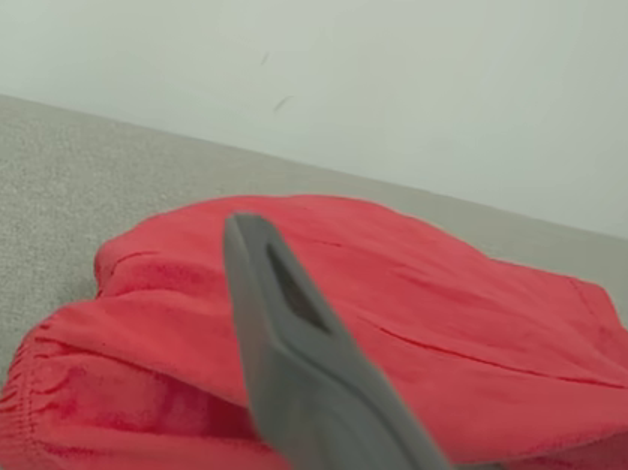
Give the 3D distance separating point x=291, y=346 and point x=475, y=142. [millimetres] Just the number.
715

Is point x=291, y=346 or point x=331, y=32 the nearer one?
point x=291, y=346

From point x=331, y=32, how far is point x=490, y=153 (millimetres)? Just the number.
221

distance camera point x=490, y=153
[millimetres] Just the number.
791

